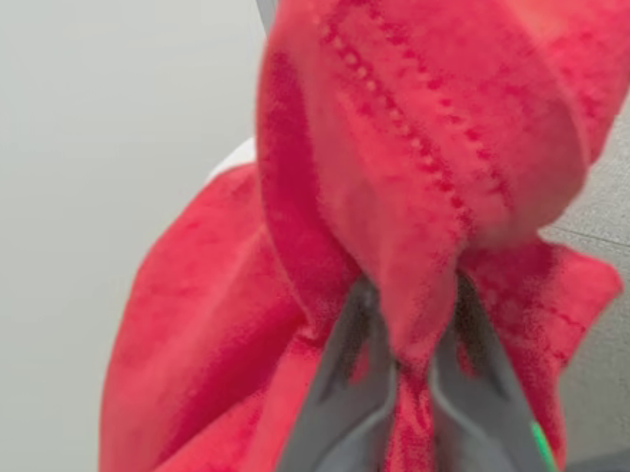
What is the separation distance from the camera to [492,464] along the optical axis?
66 mm

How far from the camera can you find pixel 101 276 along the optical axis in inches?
24.88

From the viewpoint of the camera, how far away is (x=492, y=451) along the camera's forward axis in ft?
0.220

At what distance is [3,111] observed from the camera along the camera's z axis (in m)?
0.551

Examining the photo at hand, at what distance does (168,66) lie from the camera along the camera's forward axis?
0.633 metres

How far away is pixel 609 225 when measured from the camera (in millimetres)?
451

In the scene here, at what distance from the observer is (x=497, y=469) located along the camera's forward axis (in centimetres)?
6.5

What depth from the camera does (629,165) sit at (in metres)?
0.475
